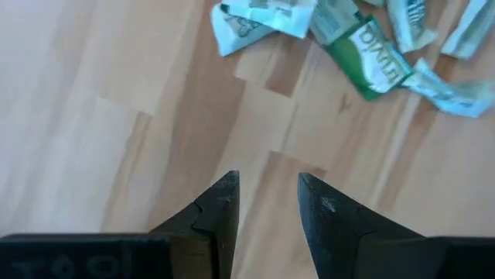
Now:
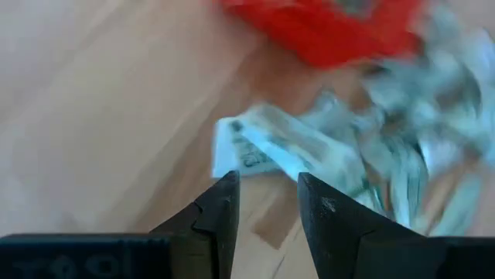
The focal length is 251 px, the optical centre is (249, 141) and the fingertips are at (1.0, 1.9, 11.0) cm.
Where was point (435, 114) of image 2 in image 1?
out of view
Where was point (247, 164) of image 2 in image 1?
[242, 35]
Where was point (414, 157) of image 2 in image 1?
out of view
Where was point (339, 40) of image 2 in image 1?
out of view
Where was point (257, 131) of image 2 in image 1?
[242, 3]
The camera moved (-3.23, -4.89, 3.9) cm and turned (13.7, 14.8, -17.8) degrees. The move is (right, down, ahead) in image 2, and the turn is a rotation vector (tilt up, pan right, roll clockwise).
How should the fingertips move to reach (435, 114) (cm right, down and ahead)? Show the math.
Match in image 1: out of view, so can't triangulate
Estimated depth ≈ 18.7 cm
Right of the camera ≈ 14.0 cm
Down from the camera ≈ -2.1 cm
Offset = (right, down, depth) - fingertips = (14.0, -2.1, 18.7) - (1.0, 1.9, 11.0) = (13.0, -4.0, 7.7) cm
Would the fingertips close on that exact spot? no
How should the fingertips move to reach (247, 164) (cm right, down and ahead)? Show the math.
Match in image 1: (242, 35)
Lens distortion: small
With the camera's turn undone = (242, 35) rotated by (-13.7, -14.8, 17.8) degrees = (202, 91)
Shift in y = 91 - 164 = -73 px
Pixels from centre = 91 - 141 = -50 px
Depth = (focal length * move down - pixels from centre * move ahead) / shift = (251 * (-4.89) - (-50) * 3.9) / (-73) = (-1227.39 - (-195)) / (-73) = -1032.39 / (-73) = 14.1 cm
Right of the camera = (x - centre x) * depth / focal length = (247 - 249) * 14.1 / 251 = -0.1 cm
Down from the camera = (y - centre y) * depth / focal length = (164 - 141) * 14.1 / 251 = 1.3 cm
Offset = (right, down, depth) - fingertips = (-0.1, 1.3, 14.1) - (1.0, 1.9, 11.0) = (-1.1, -0.6, 3.1) cm
Would the fingertips close on that exact spot? no
